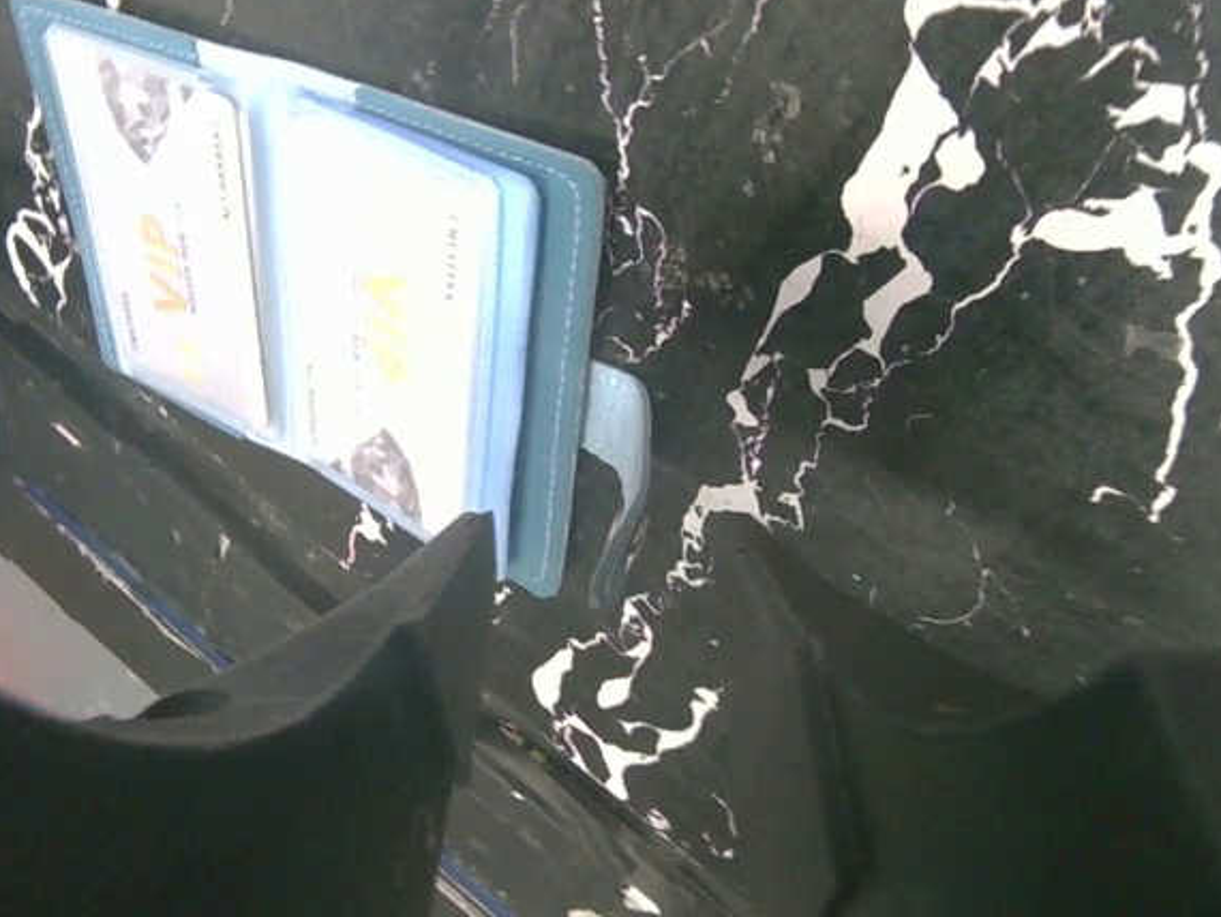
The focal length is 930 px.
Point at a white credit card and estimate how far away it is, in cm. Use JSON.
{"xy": [155, 125], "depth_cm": 20.5}
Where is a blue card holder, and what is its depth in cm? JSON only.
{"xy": [558, 412], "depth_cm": 18.8}
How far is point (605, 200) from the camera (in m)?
0.169
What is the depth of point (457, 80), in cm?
17.4
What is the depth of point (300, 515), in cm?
26.6
